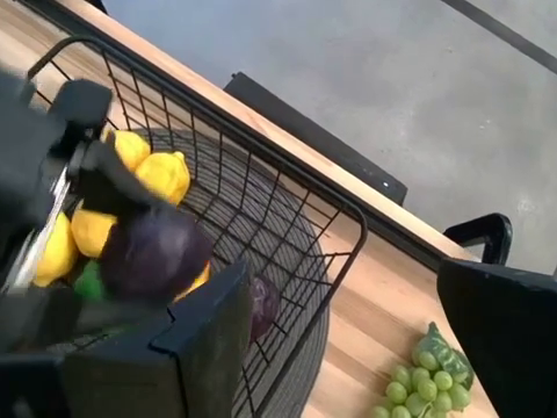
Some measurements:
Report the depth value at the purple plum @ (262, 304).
339 millimetres
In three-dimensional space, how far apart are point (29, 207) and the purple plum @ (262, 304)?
204 millimetres
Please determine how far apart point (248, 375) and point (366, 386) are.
120 millimetres
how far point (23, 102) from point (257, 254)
248 millimetres
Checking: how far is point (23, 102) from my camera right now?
206 millimetres
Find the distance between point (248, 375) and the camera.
376 millimetres
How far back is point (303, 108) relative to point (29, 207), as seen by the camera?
1226 millimetres
